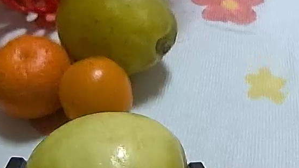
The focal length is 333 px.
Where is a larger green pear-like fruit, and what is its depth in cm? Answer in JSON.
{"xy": [115, 24], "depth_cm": 15.7}
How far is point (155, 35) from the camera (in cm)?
15.8
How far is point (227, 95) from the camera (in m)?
0.169
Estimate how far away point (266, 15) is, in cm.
21.0
